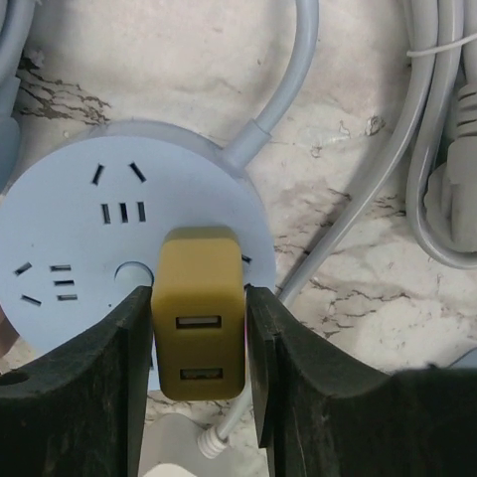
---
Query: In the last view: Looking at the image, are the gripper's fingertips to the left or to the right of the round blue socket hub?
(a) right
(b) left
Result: (a) right
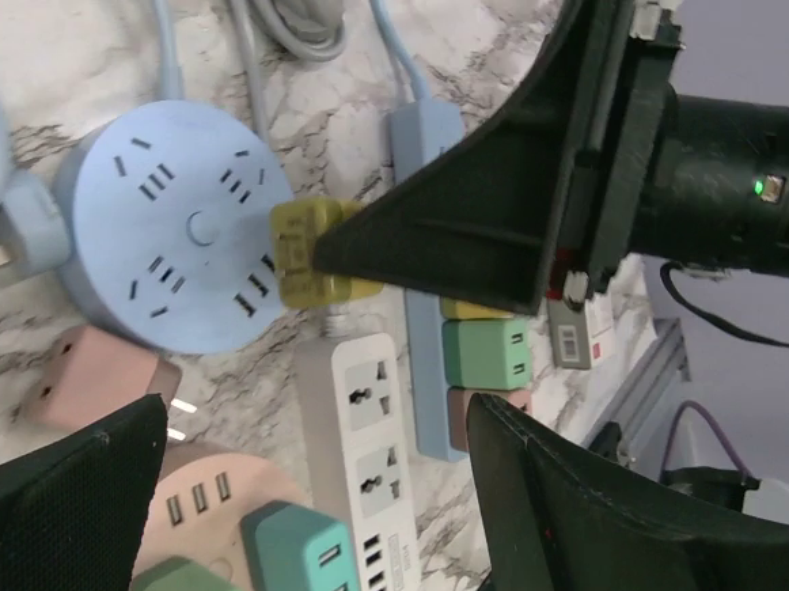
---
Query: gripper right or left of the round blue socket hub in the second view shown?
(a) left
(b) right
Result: (b) right
